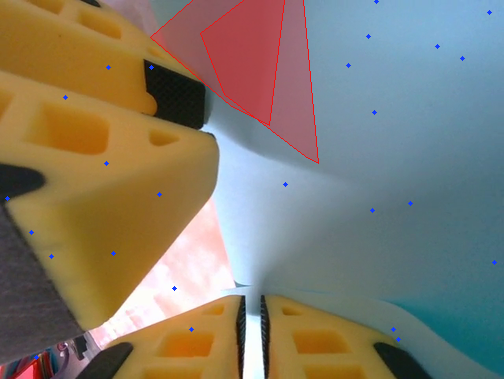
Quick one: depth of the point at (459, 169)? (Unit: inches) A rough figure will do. Roughly 2 inches.
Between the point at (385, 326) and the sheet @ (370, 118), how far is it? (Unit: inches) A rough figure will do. Roughly 2 inches.
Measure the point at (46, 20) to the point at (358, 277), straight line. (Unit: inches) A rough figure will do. Roughly 3 inches.
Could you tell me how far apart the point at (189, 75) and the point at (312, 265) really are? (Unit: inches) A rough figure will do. Roughly 2 inches.
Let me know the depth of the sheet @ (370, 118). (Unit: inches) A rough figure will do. Roughly 2 inches.
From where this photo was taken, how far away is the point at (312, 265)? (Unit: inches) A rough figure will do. Roughly 3 inches.
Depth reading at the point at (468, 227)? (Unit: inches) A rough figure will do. Roughly 2 inches.
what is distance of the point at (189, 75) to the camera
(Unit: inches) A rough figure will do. Roughly 3 inches.
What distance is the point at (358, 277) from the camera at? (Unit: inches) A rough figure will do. Roughly 3 inches.
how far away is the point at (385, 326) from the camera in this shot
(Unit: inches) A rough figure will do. Roughly 3 inches.
